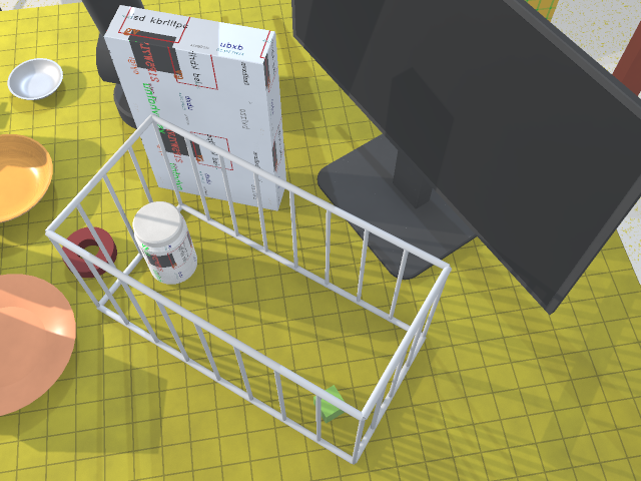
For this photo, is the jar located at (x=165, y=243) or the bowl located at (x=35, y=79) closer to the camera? jar
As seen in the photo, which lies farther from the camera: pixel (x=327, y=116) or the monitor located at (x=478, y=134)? pixel (x=327, y=116)
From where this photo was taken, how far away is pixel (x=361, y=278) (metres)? 0.873
